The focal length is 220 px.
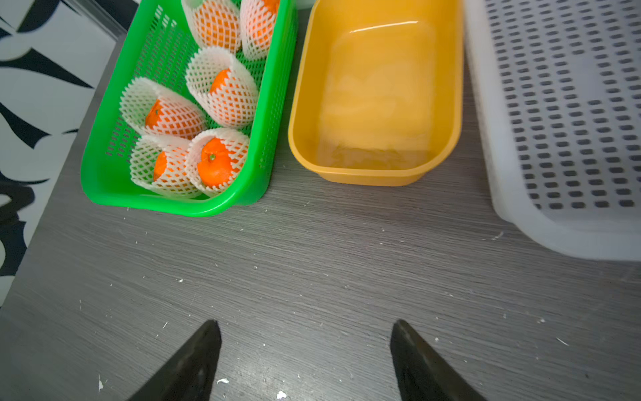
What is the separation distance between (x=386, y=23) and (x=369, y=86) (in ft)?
0.30

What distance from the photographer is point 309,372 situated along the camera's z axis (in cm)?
24.2

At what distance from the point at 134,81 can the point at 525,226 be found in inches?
17.34

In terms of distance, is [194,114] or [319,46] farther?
[194,114]

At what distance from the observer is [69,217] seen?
1.463 feet

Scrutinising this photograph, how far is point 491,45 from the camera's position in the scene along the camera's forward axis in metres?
0.18

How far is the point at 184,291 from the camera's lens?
318 mm

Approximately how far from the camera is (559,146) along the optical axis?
0.739ft

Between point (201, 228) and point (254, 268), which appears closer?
point (254, 268)

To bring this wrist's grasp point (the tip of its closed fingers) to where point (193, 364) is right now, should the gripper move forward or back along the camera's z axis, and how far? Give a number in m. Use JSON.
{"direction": "back", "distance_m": 0.026}

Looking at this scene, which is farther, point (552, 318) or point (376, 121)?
point (376, 121)

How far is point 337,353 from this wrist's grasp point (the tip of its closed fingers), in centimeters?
17.7

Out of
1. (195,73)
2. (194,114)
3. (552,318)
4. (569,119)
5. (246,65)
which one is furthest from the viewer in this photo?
(246,65)

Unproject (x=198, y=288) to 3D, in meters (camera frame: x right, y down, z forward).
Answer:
(-0.153, 0.111, 0.311)

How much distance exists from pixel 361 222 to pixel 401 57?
0.21m

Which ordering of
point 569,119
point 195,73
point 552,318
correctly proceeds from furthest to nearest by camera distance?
1. point 195,73
2. point 569,119
3. point 552,318

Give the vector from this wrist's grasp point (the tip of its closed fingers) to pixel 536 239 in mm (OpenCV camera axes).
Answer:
(145, -29, 47)

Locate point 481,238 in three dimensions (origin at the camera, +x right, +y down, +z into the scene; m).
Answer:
(0.173, 0.034, 0.223)

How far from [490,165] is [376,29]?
0.843 ft

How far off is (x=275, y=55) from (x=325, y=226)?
0.19 metres

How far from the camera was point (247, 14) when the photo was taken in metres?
0.31

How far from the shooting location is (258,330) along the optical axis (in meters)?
0.27

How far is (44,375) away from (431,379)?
0.59 meters

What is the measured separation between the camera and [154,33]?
35.2cm

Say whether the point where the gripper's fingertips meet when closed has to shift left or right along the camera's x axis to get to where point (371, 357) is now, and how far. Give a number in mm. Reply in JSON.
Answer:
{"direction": "right", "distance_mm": 63}

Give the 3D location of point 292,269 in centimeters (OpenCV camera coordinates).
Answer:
(-1.9, 7.7, 27.6)

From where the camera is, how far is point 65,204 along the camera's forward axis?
461 millimetres
